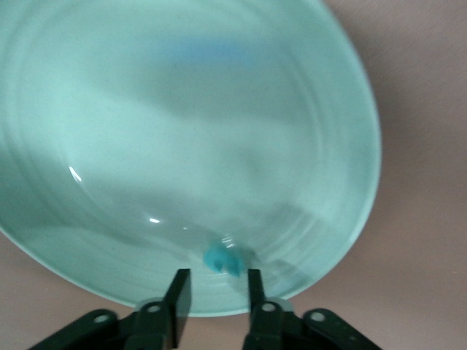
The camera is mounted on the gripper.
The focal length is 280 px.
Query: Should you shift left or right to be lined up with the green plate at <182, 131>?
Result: Should be left.
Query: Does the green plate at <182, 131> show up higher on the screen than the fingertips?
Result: Yes.
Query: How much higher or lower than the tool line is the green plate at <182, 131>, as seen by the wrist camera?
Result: That's 87 mm up, gripper frame.
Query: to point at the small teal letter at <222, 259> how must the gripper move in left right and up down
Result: 3 mm to the right and 13 mm up should do it.
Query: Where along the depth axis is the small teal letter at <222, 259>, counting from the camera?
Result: Estimated at 170 mm.
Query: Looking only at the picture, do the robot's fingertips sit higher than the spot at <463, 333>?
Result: Yes.
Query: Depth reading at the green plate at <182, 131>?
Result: It's about 140 mm away.
